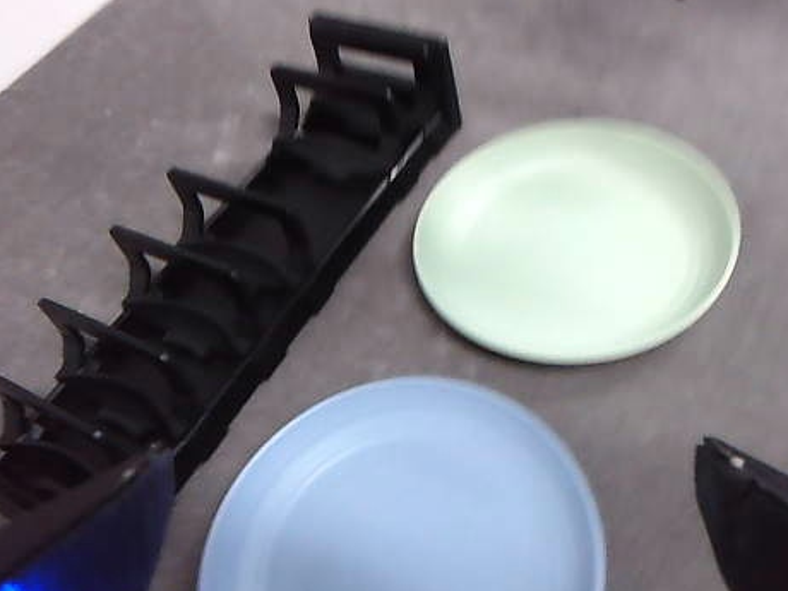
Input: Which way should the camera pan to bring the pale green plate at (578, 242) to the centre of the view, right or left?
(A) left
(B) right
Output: (B) right
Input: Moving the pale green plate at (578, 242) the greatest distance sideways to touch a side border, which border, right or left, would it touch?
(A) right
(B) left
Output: (B) left
